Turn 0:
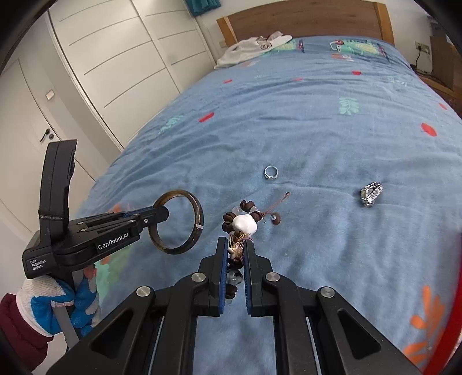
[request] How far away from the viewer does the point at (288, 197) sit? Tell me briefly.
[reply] Looks like 20.2 cm.
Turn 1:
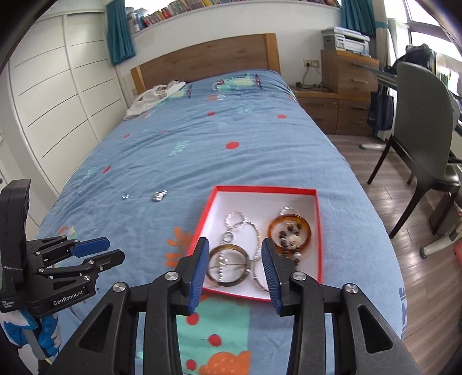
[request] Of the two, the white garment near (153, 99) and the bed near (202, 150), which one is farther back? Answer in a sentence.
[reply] It would be the white garment.
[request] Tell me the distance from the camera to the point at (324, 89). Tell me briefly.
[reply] 131.2 cm.
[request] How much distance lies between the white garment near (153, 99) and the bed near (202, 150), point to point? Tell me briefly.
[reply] approx 114.2 cm
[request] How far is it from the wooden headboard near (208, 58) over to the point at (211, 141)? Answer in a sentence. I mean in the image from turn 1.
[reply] My estimate is 136.9 cm.
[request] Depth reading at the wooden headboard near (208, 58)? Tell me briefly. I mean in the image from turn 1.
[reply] Somewhere near 132.5 cm.
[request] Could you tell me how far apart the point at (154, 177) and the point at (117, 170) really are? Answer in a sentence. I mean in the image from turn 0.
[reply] I get 31.3 cm.
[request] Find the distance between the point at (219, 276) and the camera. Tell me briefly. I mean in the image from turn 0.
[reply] About 7.9 cm from the camera.
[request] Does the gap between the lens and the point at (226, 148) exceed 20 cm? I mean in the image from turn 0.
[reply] yes
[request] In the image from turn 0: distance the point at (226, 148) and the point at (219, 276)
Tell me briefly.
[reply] 26.0 cm or so.
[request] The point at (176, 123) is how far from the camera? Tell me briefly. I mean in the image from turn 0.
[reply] 50.5 cm, roughly.
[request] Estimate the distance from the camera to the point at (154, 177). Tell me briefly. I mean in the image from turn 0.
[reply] 33.6 cm, roughly.
